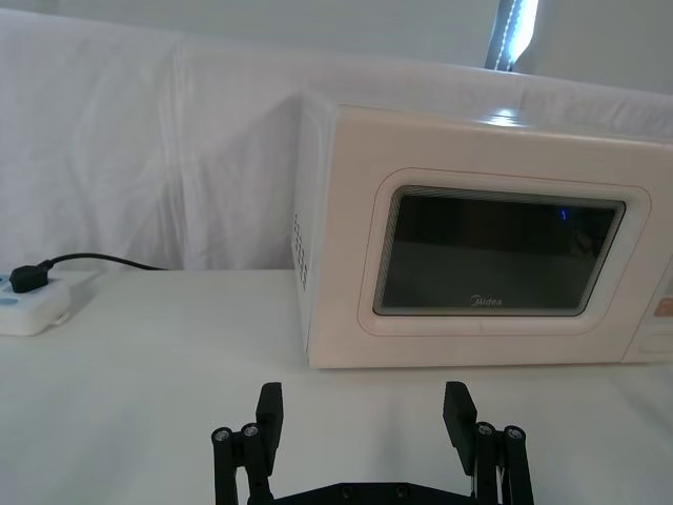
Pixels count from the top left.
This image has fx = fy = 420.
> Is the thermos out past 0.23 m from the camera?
not in this picture
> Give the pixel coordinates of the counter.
(364, 412)
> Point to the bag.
no bag visible
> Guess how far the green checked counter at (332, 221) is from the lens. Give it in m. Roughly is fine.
not in view
